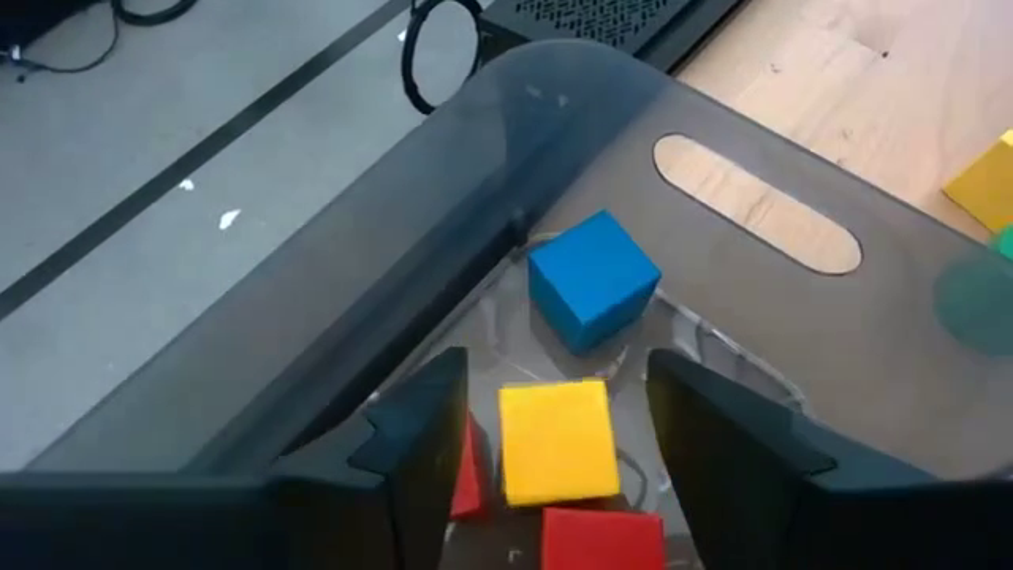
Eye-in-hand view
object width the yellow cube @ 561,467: 1.1 in
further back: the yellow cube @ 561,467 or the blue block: The blue block
